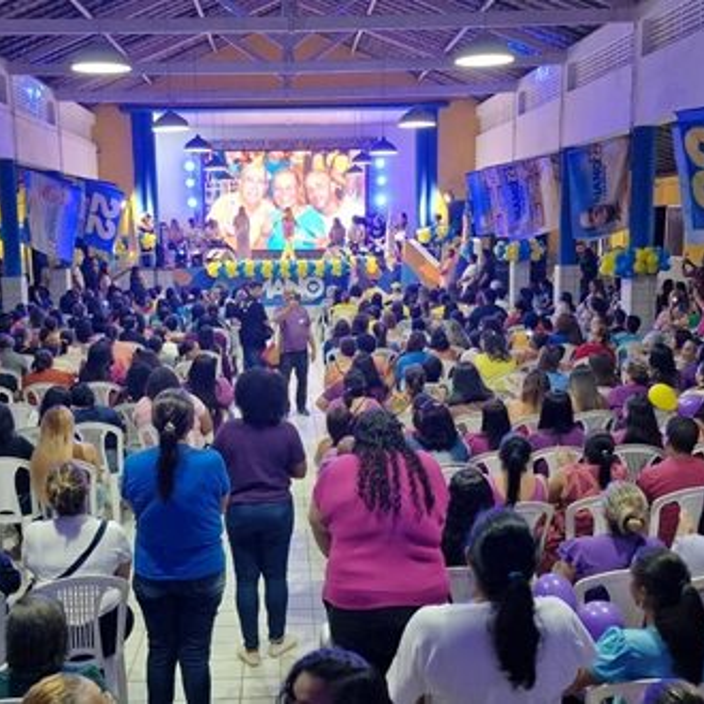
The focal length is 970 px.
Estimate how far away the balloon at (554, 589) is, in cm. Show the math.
Opposite edges: (533, 584), (576, 599)
True span ≈ 15.9 cm
Span in the image = √((576 − 533)² + (599 − 584)²) = 46 px
Depth = focal length × true span ÷ span in the image = 970 × 15.9 ÷ 46 = 335.3 cm
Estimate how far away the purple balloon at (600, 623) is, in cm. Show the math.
Opposite edges: (581, 605), (600, 638)
True span ≈ 12.4 cm
Span in the image = √((600 − 581)² + (638 − 605)²) = 38 px
Depth = focal length × true span ÷ span in the image = 970 × 12.4 ÷ 38 = 316.5 cm
